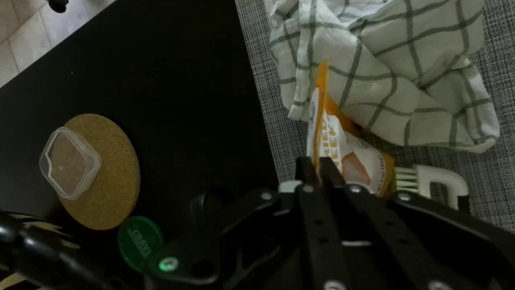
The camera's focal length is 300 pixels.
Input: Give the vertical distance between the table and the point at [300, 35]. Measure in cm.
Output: 7.6 cm
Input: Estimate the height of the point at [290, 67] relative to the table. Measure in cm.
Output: 6.1 cm
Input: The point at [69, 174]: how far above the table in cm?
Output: 3.7 cm
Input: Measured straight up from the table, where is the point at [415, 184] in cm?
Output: 2.3 cm
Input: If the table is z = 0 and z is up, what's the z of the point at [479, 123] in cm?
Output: 2.4 cm
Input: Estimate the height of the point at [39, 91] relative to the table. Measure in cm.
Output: 0.0 cm
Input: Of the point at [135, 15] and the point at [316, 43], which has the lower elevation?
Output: the point at [135, 15]
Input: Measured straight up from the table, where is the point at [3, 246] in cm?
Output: 24.5 cm
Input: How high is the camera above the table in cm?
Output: 33.2 cm
